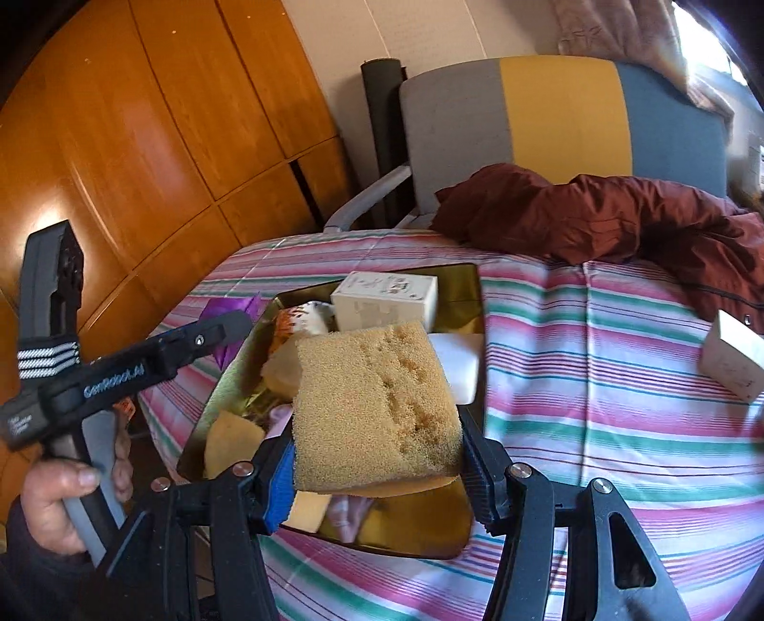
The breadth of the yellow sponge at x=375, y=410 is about fifty-nine millimetres.
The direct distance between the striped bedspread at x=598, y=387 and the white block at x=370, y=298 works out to two hundred thirty-one millimetres.
